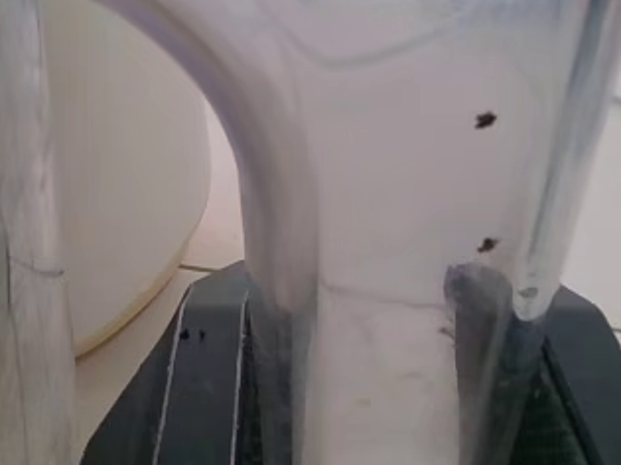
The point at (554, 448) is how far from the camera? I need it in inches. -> 2.6 in
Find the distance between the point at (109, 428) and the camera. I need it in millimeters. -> 64 mm
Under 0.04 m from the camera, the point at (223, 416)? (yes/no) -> no
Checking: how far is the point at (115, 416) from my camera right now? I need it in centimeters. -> 6.4 cm
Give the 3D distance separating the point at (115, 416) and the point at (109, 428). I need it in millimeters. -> 1 mm
